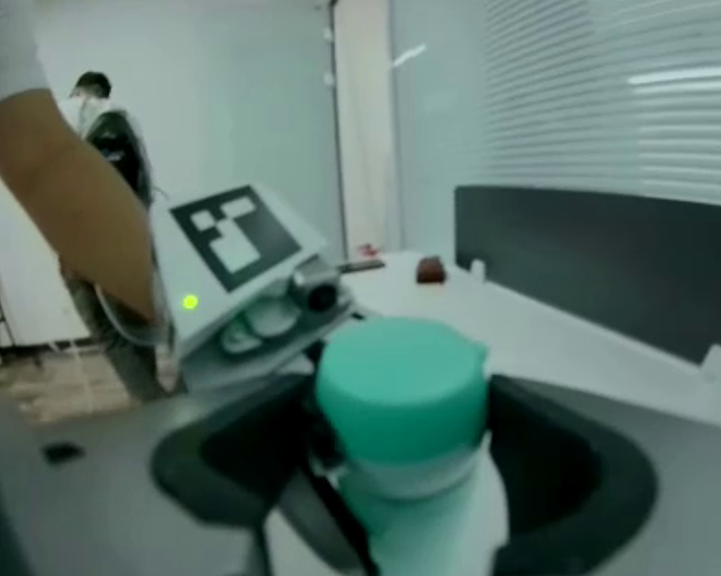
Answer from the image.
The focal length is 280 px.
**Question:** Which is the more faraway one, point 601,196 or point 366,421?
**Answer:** point 601,196

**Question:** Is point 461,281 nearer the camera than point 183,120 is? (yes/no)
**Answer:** yes

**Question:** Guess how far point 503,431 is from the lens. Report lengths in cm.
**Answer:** 8 centimeters

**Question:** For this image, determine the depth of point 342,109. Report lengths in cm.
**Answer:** 186 centimeters

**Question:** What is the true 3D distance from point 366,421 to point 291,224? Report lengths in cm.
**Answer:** 12 centimeters

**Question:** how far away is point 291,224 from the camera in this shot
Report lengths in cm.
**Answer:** 16 centimeters

